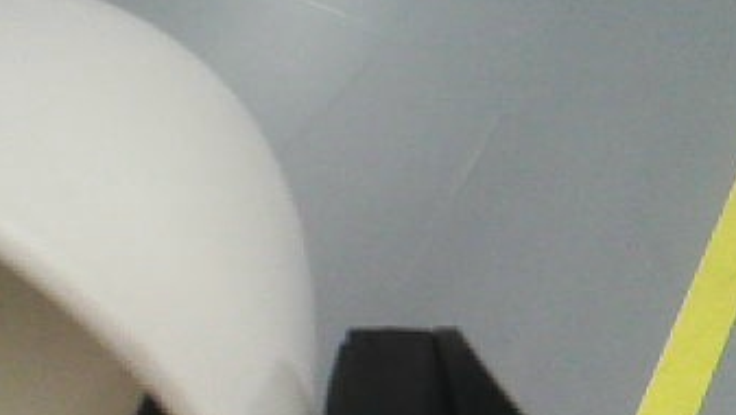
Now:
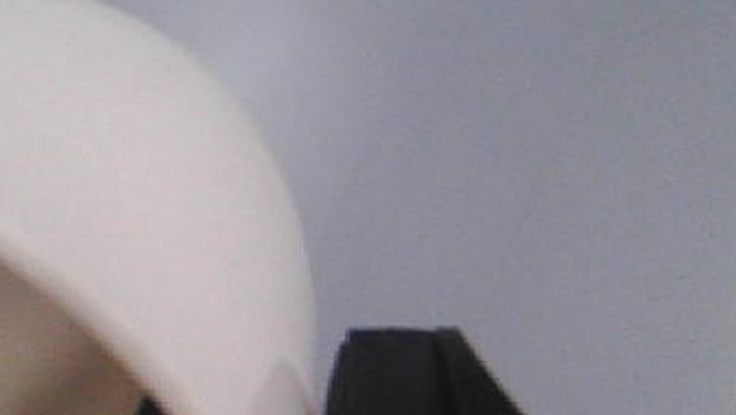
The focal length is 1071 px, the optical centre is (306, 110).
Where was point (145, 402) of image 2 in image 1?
on the gripper
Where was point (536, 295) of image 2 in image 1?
[622, 140]
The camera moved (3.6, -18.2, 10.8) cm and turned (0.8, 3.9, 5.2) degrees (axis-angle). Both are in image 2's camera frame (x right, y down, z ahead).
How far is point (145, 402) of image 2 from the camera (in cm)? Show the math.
Match in image 1: it moves with the camera, so can't triangulate
Depth by eye ~ 9.5 cm
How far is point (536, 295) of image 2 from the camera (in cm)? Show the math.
Match in image 1: (622, 140)
Lens distortion: small
Corrected for the turn = (622, 140) rotated by (-0.8, -3.9, -5.2) degrees = (546, 129)
Disparity in y = 129 - 295 = -166 px
Pixels from centre = 129 - 110 = 19 px
Depth = (focal length * move down - pixels from centre * move ahead) / disparity = (1071 * (-18.2) - 19 * 10.8) / (-166) = (-19492.2 - 205.2) / (-166) = -19697.4 / (-166) = 118.7 cm
